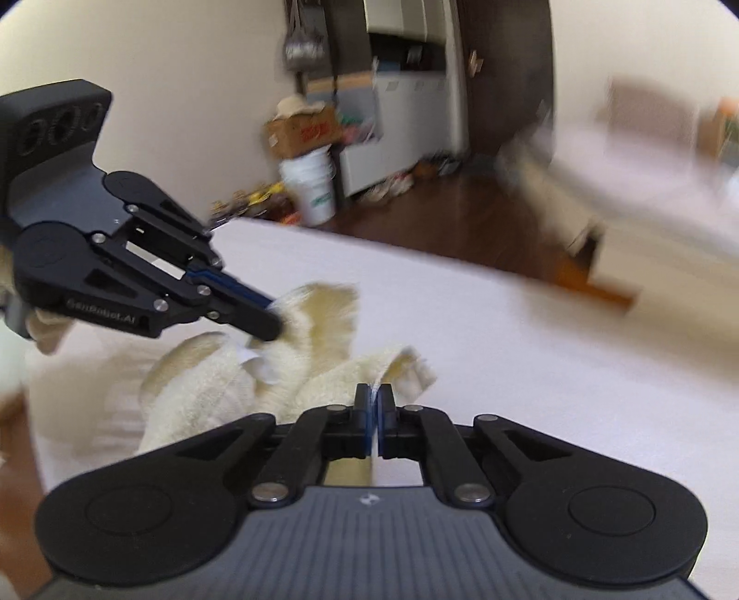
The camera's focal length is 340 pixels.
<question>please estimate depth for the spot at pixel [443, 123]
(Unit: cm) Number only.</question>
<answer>273.5</answer>
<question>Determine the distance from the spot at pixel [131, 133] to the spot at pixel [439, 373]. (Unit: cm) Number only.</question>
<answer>179.5</answer>
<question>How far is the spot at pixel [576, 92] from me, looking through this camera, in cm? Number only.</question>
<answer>111.1</answer>
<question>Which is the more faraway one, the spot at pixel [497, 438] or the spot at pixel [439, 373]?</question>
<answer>spot at pixel [439, 373]</answer>
